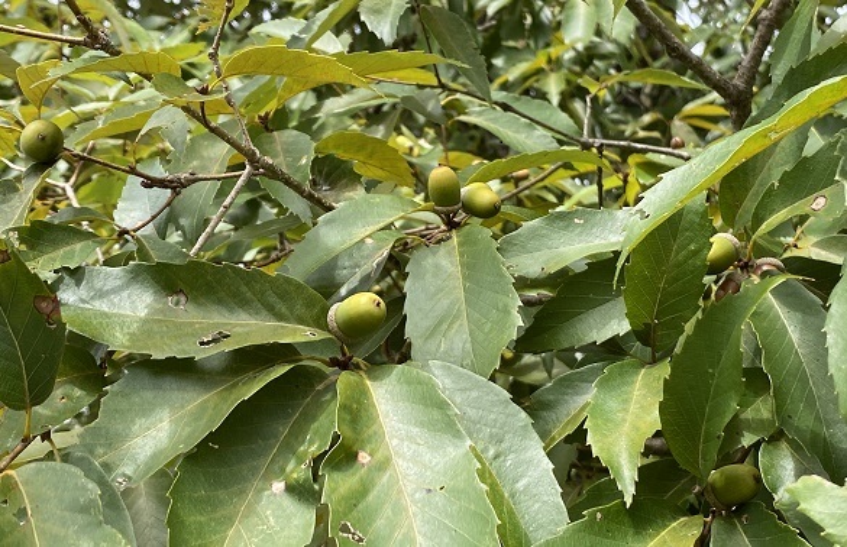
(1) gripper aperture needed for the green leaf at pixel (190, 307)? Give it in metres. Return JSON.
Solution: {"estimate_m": 0.032}
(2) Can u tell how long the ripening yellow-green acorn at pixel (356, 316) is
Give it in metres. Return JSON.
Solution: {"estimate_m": 0.020}
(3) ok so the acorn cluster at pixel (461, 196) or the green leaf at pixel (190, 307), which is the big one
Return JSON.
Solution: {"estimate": "green leaf"}
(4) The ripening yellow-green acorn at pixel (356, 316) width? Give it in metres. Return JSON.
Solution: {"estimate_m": 0.014}
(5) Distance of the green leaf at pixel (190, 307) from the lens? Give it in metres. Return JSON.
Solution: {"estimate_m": 0.446}
